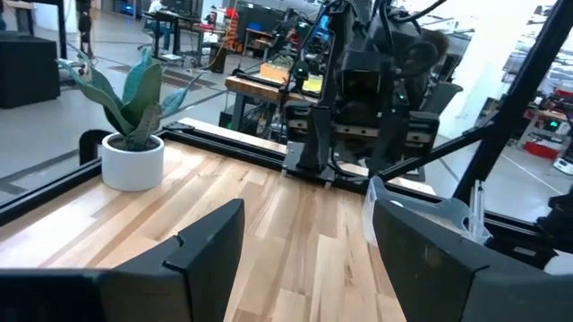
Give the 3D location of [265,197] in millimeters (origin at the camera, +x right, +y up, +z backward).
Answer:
(-47, -70, -598)

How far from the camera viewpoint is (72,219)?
1.366 ft

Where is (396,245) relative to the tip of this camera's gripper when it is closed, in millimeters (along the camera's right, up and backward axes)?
(23, -6, 21)

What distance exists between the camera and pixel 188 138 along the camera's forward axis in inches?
28.98

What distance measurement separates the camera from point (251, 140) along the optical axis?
0.850 metres

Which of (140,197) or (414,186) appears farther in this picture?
(414,186)

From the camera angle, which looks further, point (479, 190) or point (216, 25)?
point (216, 25)

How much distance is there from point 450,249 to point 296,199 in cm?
55.5

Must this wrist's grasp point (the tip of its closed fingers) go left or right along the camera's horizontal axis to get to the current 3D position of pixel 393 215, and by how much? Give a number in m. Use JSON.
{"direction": "right", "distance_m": 0.023}

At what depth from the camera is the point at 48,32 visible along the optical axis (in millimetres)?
3587

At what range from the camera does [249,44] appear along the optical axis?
458.7 centimetres

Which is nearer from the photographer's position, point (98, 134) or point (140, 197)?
point (140, 197)

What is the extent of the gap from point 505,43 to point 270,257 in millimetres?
5332

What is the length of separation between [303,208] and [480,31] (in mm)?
5072

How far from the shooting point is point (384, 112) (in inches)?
13.70

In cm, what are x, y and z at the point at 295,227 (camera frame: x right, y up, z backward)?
(1.4, -11.7, -52.7)

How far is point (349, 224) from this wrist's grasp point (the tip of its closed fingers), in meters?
0.488

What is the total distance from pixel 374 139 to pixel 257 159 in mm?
413

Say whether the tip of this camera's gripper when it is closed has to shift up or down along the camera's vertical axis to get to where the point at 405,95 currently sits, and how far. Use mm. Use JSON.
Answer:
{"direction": "up", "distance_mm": 101}

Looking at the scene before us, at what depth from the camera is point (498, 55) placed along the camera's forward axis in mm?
4307

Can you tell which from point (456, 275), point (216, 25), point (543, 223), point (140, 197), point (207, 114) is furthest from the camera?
point (216, 25)

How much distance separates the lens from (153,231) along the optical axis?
43.5 cm

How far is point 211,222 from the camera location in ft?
0.272

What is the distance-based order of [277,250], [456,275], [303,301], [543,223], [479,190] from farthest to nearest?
[543,223] > [479,190] > [277,250] > [303,301] > [456,275]

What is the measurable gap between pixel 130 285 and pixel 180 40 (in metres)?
5.711

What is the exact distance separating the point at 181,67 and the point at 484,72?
4.970 meters

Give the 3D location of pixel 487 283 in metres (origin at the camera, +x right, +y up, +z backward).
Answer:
(0.038, -0.023, -0.054)
